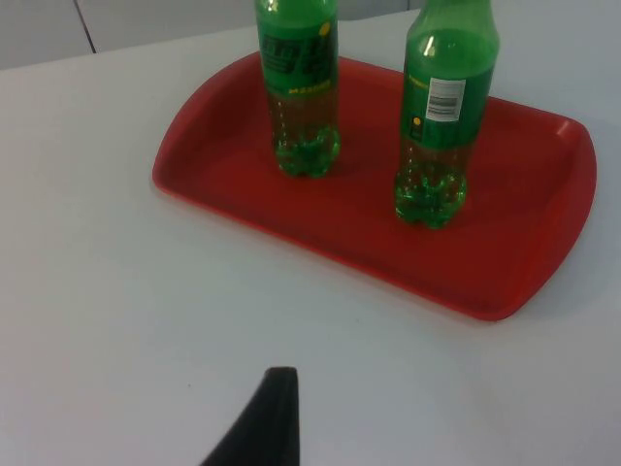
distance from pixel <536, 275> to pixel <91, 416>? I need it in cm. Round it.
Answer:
I get 34 cm.
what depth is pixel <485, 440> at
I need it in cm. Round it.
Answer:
The camera is 40 cm from pixel <485, 440>.
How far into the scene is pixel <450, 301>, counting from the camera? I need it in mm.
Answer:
About 457 mm from the camera.
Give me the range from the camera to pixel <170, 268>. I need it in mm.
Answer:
It's about 497 mm away.
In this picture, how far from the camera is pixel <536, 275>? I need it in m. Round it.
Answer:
0.46 m, roughly.
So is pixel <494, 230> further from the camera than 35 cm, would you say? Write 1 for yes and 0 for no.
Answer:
1
